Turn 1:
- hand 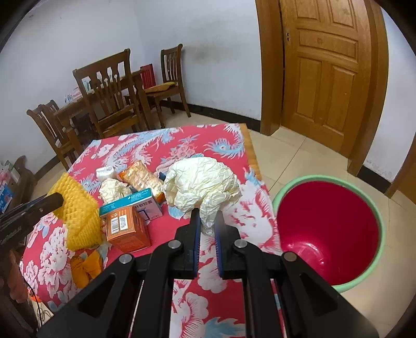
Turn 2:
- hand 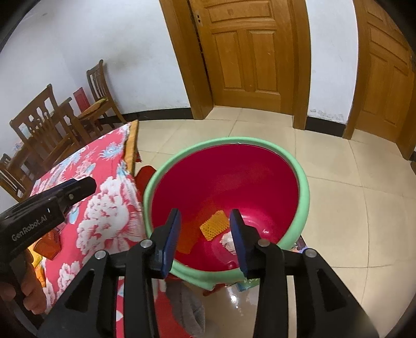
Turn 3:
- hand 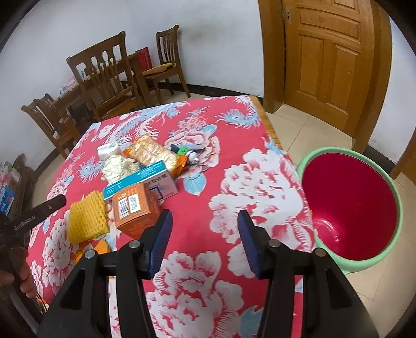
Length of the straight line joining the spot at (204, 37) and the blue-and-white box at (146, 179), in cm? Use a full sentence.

The direct distance between the spot at (204, 37) and the blue-and-white box at (146, 179) works out to 162.1 centimeters.

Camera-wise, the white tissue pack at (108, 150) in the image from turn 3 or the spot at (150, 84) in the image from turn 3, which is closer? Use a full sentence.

For the white tissue pack at (108, 150) in the image from turn 3 versus the spot at (150, 84) in the image from turn 3, closer to the camera is the white tissue pack at (108, 150) in the image from turn 3.

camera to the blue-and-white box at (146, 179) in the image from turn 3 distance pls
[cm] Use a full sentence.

The distance from the camera to the blue-and-white box at (146, 179) in the image from turn 3 is 17.2 centimeters.

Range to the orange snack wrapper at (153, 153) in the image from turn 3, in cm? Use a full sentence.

In camera coordinates, the orange snack wrapper at (153, 153) in the image from turn 3 has a depth of 22.5 centimeters.

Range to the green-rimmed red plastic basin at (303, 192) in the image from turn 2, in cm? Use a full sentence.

The distance from the camera to the green-rimmed red plastic basin at (303, 192) in the image from turn 2 is 16.2 centimeters.

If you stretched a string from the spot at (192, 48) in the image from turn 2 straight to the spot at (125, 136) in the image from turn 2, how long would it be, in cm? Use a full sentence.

The distance of the spot at (192, 48) in the image from turn 2 from the spot at (125, 136) in the image from turn 2 is about 115.2 centimeters.

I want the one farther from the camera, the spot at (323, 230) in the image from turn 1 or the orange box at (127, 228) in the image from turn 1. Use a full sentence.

Of the pair the spot at (323, 230) in the image from turn 1 and the orange box at (127, 228) in the image from turn 1, the one farther out is the spot at (323, 230) in the image from turn 1.

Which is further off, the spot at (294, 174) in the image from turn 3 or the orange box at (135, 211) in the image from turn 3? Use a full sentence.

Of the spot at (294, 174) in the image from turn 3 and the orange box at (135, 211) in the image from turn 3, the more distant from the viewpoint is the spot at (294, 174) in the image from turn 3.

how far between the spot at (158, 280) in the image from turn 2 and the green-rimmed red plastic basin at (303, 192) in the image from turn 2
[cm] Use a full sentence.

As the crow flies, the spot at (158, 280) in the image from turn 2 to the green-rimmed red plastic basin at (303, 192) in the image from turn 2 is 20.8 centimeters.

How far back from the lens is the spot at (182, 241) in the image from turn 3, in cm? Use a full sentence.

From the lens, the spot at (182, 241) in the image from turn 3 is about 16.8 centimeters away.

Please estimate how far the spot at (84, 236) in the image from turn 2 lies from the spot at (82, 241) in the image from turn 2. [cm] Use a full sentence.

The Euclidean distance from the spot at (84, 236) in the image from turn 2 to the spot at (82, 241) in the image from turn 2 measures 1.0 centimeters.

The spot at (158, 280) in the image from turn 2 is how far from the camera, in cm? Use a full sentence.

The estimated depth of the spot at (158, 280) in the image from turn 2 from the camera is 16.4 centimeters.

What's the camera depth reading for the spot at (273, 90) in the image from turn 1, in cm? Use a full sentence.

The spot at (273, 90) in the image from turn 1 sits 111.6 centimeters from the camera.

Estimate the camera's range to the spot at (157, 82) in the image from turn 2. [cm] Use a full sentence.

Measured from the camera, the spot at (157, 82) in the image from turn 2 is 126.1 centimeters away.

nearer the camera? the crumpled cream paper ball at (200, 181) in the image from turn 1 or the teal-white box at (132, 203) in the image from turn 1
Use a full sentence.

Between the crumpled cream paper ball at (200, 181) in the image from turn 1 and the teal-white box at (132, 203) in the image from turn 1, the one that comes first in depth is the crumpled cream paper ball.

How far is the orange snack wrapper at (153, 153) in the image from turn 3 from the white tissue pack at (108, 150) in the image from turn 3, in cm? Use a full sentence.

The orange snack wrapper at (153, 153) in the image from turn 3 and the white tissue pack at (108, 150) in the image from turn 3 are 7.5 centimeters apart.

